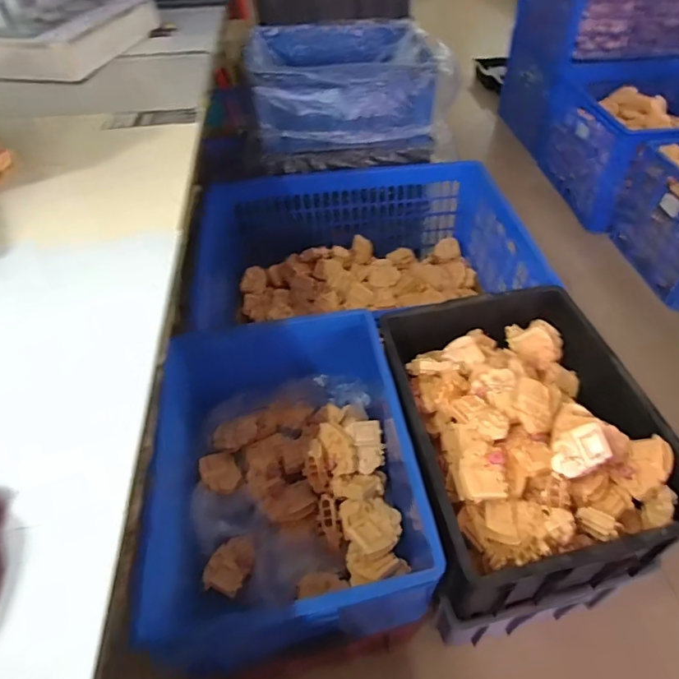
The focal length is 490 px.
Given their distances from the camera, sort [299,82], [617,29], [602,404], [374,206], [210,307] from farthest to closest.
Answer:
[617,29] > [374,206] > [299,82] > [210,307] > [602,404]

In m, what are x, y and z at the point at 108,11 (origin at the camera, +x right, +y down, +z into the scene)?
(-0.498, -0.715, 1.089)

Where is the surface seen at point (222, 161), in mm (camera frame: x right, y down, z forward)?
(-315, -485, 1345)

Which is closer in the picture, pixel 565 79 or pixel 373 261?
pixel 373 261

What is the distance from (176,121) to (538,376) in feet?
2.766

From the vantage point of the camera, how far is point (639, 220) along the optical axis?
1.654m

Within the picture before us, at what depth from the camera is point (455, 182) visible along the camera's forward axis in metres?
1.436

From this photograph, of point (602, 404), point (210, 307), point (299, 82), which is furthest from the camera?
point (299, 82)

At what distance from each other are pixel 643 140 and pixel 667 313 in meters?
0.613

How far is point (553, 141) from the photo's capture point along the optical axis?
2.042 m

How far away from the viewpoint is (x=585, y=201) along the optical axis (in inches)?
75.05

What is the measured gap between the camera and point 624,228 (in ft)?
5.649

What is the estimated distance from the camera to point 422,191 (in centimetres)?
147.0

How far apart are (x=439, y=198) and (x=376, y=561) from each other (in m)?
1.083

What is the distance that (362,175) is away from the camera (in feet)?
4.699

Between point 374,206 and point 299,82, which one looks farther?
point 374,206

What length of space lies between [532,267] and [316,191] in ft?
2.155

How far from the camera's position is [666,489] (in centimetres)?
73.0

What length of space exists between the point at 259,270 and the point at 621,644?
4.146 feet

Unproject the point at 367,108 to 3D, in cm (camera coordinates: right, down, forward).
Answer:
(7.6, -62.3, 129.6)

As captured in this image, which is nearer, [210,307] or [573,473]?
[573,473]

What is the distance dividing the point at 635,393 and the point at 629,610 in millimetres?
515

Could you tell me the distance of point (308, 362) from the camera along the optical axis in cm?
104.6
